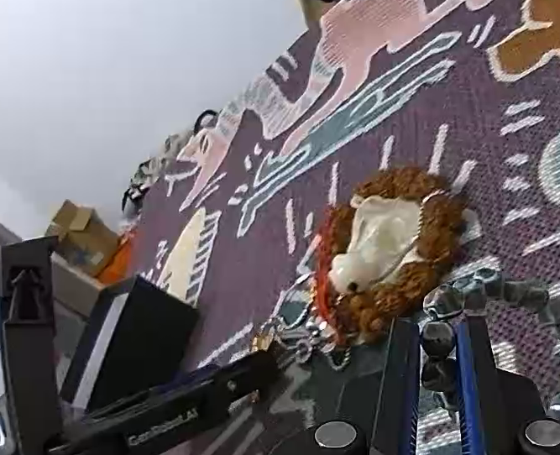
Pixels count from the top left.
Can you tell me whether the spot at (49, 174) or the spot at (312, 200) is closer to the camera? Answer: The spot at (312, 200)
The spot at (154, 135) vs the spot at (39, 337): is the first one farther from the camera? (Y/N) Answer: Y
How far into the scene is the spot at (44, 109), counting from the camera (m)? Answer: 2.224 m
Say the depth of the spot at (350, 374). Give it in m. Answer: 0.240 m
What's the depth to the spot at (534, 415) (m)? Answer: 0.078 m
